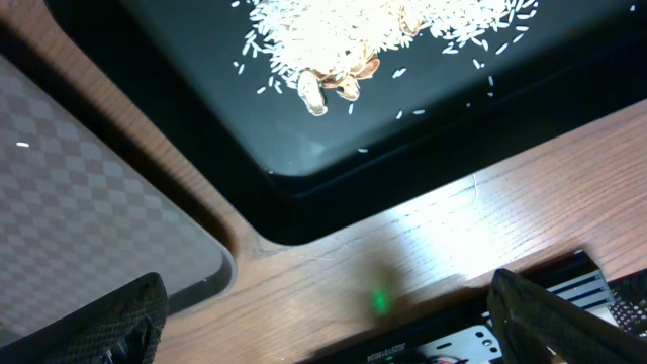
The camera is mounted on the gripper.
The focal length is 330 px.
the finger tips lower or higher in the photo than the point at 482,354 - Higher.
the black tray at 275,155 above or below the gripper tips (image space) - Above.
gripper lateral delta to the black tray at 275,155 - Left 0.031 m.
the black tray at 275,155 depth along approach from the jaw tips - 0.136 m.
